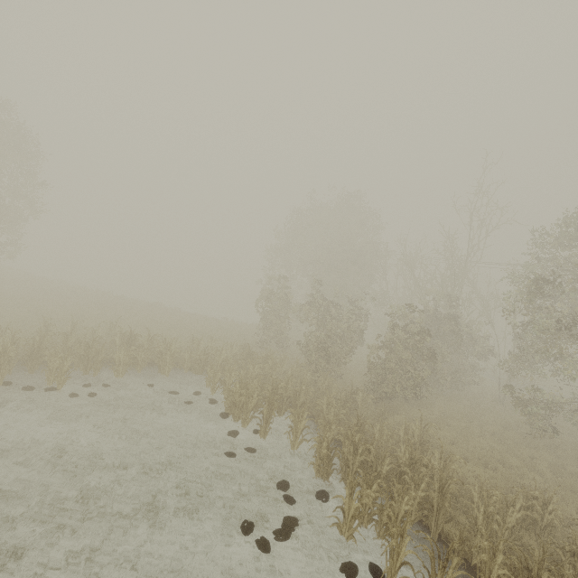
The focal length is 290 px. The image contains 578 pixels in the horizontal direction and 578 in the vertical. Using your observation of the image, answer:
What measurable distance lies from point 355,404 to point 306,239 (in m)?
22.7

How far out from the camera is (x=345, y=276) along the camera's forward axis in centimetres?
2833

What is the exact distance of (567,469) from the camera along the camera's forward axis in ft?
42.6

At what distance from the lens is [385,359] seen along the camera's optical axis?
52.5ft

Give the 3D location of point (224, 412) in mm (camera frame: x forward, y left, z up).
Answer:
(12320, 2753, -5255)

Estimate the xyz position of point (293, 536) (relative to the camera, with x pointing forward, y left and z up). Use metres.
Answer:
(7.48, -0.11, -6.39)

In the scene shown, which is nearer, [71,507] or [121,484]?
[71,507]

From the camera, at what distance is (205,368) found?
626 inches

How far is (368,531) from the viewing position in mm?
7949

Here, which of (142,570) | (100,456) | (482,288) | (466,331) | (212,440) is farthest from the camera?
(482,288)

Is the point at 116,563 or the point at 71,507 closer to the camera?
the point at 116,563

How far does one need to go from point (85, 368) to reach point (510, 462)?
1911 cm

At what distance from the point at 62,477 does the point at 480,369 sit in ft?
76.4

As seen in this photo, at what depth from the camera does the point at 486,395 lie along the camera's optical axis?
21.9 m

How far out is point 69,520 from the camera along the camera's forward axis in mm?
6648

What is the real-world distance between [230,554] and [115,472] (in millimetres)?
4042

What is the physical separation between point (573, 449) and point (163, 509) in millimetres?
20326

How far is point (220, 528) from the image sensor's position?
726cm

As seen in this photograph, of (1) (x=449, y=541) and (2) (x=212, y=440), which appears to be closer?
(1) (x=449, y=541)

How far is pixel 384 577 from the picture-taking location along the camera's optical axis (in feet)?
21.4

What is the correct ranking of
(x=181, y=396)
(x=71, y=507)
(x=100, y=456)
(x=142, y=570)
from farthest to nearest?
(x=181, y=396) > (x=100, y=456) > (x=71, y=507) > (x=142, y=570)
